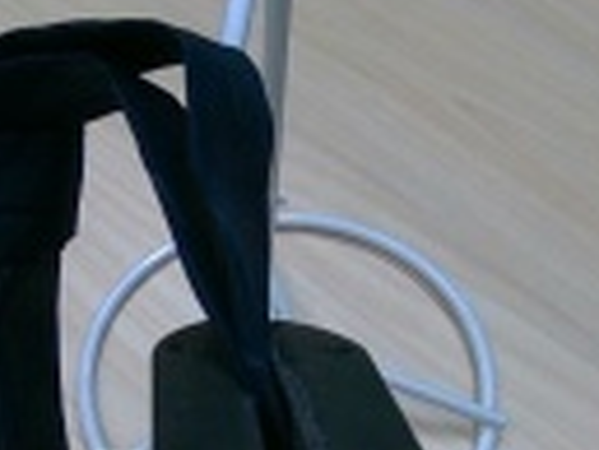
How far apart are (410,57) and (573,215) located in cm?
9.9

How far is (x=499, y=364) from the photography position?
34.5 centimetres

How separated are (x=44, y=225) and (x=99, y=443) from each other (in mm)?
202

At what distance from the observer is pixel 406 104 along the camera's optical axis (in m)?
0.42

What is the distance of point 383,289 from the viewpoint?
1.189 feet

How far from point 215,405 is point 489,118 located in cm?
34.3

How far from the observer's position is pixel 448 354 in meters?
0.35

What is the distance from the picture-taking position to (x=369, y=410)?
0.295 ft

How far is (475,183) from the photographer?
1.304 feet

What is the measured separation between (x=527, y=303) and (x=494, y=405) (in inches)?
1.82

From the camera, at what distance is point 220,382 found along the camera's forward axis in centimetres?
9.8

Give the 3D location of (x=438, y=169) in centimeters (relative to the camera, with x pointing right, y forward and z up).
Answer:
(5.1, 40.1, 2.0)

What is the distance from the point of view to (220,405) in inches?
3.58

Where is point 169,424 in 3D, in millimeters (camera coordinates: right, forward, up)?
(-11, 86, -17)

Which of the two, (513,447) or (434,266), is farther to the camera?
(434,266)

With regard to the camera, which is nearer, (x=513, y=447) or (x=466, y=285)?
(x=513, y=447)

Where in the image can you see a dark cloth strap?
[71,183]
